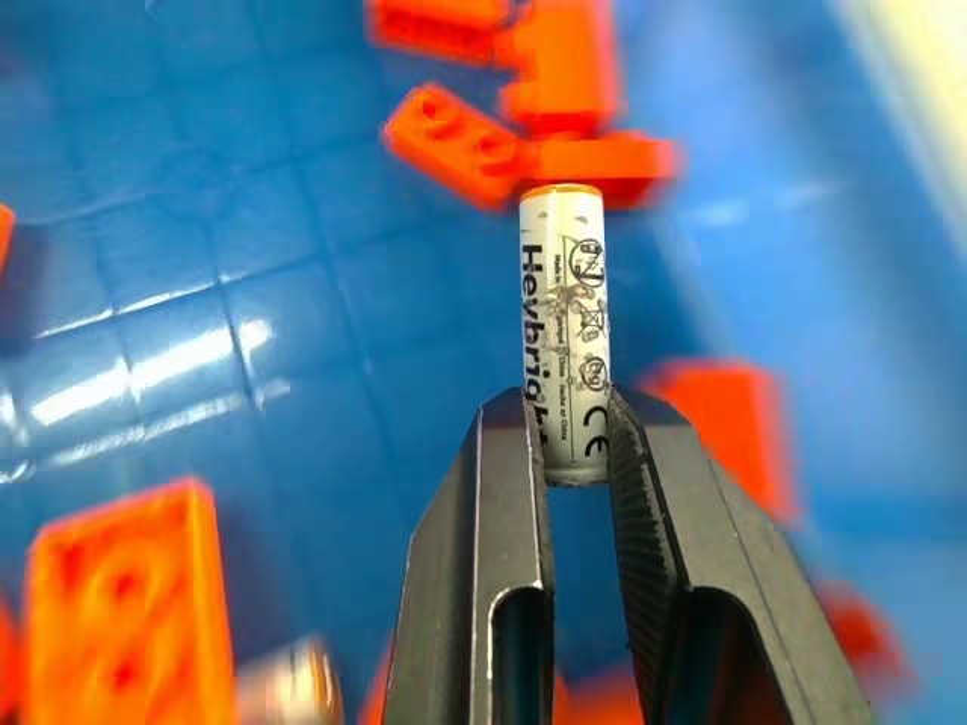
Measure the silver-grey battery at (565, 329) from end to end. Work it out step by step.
Real span ≈ 4.8 cm
Edge pixels: (562, 185), (569, 485)
Span in the image = √((569 − 562)² + (485 − 185)²) = 300 px
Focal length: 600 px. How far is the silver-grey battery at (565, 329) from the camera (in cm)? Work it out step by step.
Distance from the camera = focal length × real span / span in the image = 600 × 4.8 / 300 = 9.6 cm
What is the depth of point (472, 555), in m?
0.06
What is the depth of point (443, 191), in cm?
14.4
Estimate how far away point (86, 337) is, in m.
0.13
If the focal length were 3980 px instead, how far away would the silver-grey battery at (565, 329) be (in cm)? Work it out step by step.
Distance from the camera = focal length × real span / span in the image = 3980 × 4.8 / 300 = 63.7 cm
